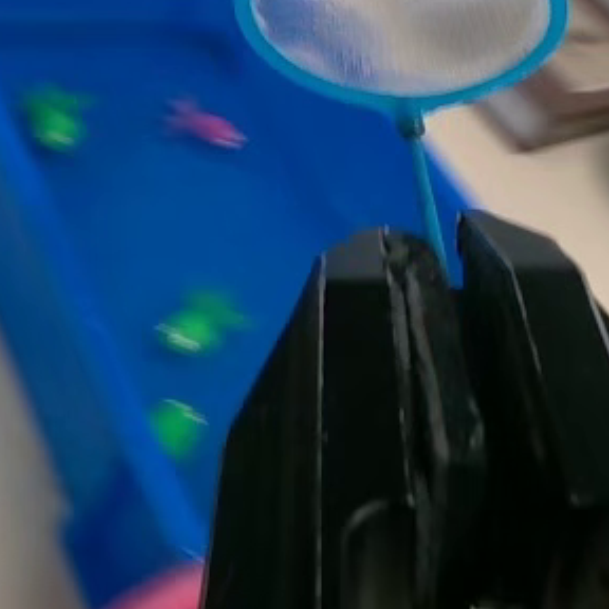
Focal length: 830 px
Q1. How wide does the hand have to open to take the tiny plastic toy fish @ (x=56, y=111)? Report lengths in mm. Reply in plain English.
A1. The tiny plastic toy fish @ (x=56, y=111) is approximately 24 millimeters in width.

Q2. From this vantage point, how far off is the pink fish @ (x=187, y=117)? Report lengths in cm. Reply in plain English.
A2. In camera coordinates, the pink fish @ (x=187, y=117) has a depth of 38.0 centimeters.

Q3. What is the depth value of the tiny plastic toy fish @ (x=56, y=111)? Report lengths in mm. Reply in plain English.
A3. Looking through the camera, the tiny plastic toy fish @ (x=56, y=111) is about 341 millimeters away.

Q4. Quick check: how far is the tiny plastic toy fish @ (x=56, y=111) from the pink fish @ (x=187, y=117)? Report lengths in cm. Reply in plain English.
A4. The 3D distance between the tiny plastic toy fish @ (x=56, y=111) and the pink fish @ (x=187, y=117) comes to 6.1 centimeters.

